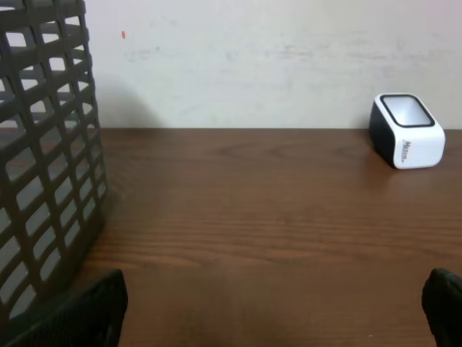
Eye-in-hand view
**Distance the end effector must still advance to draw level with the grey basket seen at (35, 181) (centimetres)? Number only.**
13.1

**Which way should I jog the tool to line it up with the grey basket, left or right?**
left

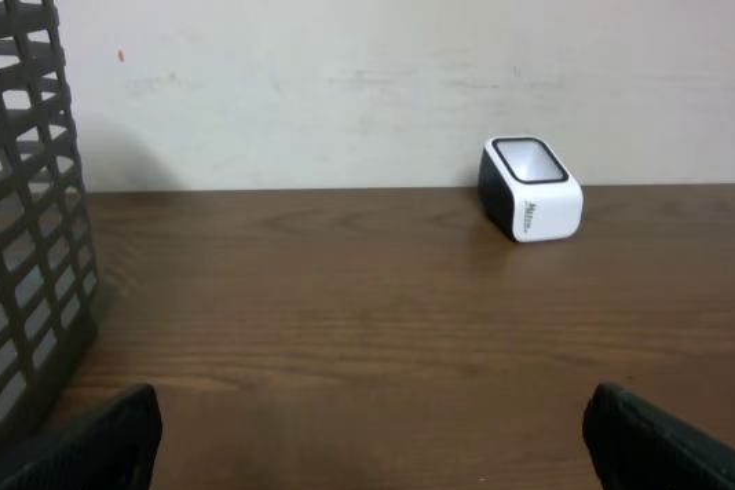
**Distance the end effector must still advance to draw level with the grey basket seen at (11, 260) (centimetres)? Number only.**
13.8

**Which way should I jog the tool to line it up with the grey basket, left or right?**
left

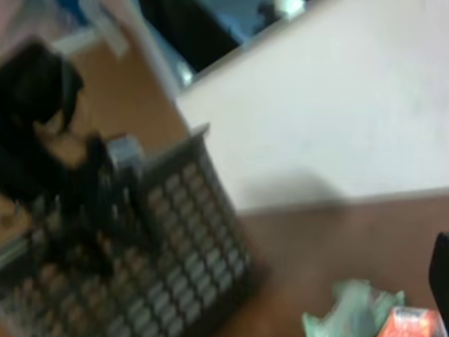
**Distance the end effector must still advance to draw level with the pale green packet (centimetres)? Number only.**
24.9

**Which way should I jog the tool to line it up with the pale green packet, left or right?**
right

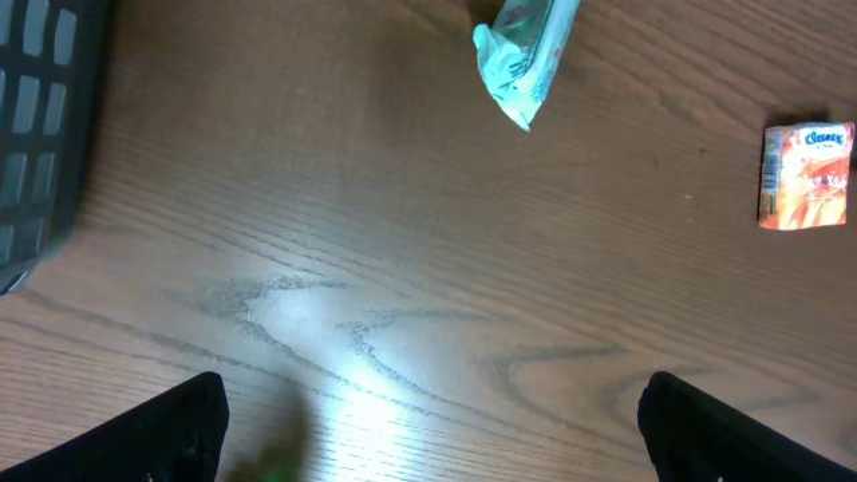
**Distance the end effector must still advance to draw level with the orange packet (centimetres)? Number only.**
24.8

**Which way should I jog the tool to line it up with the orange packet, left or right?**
right

